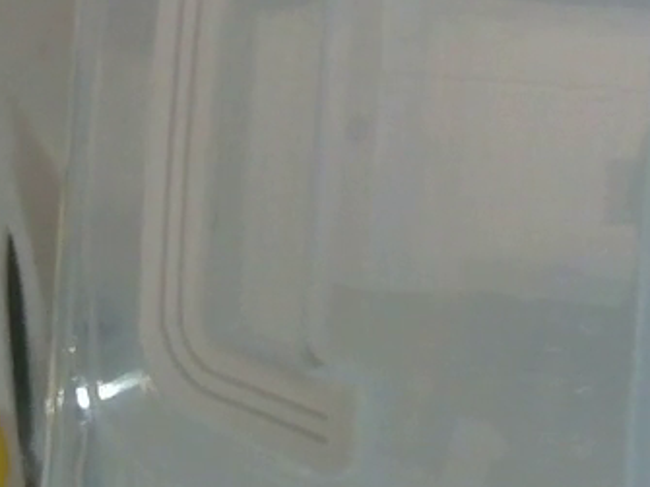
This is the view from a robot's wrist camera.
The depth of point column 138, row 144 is 315 mm.
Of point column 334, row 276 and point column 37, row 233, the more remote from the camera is point column 37, row 233.
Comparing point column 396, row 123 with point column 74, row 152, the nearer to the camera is point column 396, row 123.
